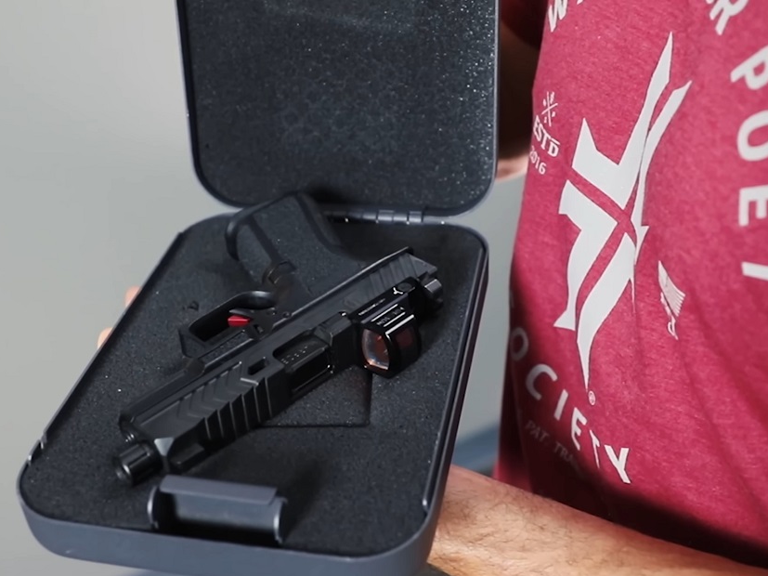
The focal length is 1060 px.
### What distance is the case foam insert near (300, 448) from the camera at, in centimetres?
42.9 cm

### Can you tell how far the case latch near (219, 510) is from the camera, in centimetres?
38.7 cm

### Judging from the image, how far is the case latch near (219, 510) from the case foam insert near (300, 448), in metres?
0.052 m

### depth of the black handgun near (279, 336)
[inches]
17.9 in

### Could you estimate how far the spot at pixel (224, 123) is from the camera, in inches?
21.2 in

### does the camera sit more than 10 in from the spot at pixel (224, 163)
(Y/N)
Y

